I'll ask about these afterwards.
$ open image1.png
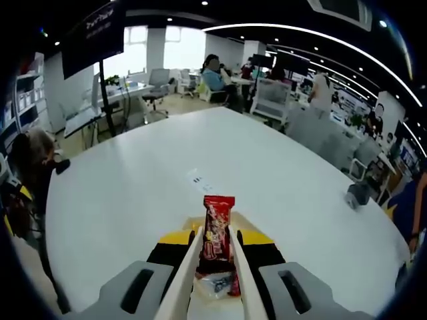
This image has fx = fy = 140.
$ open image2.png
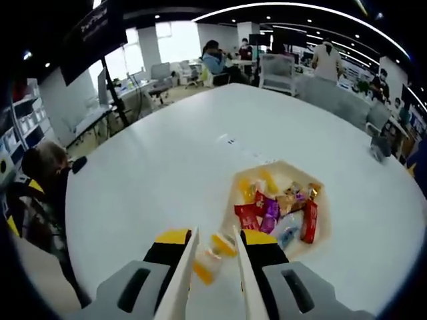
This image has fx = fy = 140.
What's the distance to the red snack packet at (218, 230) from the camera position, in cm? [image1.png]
12.4

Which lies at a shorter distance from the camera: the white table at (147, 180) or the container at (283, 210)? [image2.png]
container

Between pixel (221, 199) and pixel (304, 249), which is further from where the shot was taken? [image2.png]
pixel (221, 199)

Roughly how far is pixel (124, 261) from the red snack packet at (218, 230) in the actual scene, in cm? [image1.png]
26.2

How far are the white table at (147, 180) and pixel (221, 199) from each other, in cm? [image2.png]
19.4

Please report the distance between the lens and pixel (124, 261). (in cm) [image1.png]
20.4

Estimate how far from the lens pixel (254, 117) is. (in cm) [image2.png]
50.1

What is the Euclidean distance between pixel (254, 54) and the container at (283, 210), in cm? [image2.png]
399.9

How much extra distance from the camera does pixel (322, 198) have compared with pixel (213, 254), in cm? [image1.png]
29.0

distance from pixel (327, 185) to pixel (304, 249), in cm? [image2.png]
17.7

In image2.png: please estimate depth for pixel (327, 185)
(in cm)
26.0

